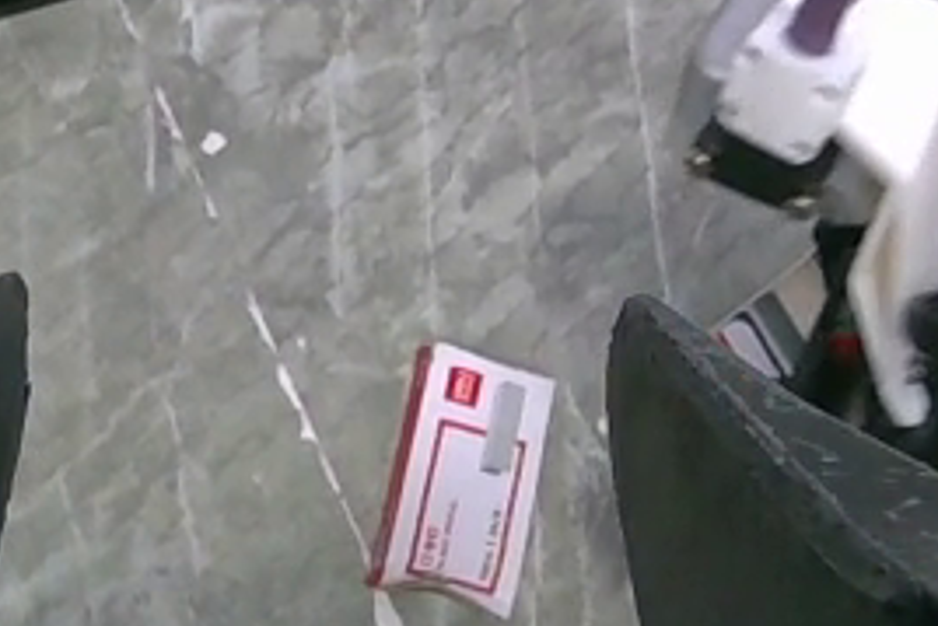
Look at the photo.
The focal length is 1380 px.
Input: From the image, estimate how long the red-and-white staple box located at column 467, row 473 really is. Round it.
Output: Roughly 7 cm
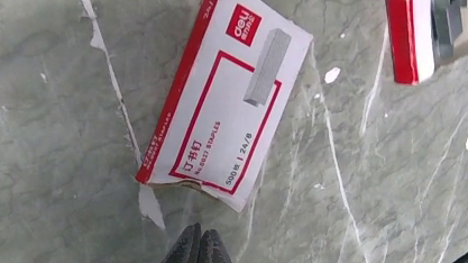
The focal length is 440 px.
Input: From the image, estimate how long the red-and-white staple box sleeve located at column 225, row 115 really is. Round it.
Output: Roughly 6 cm
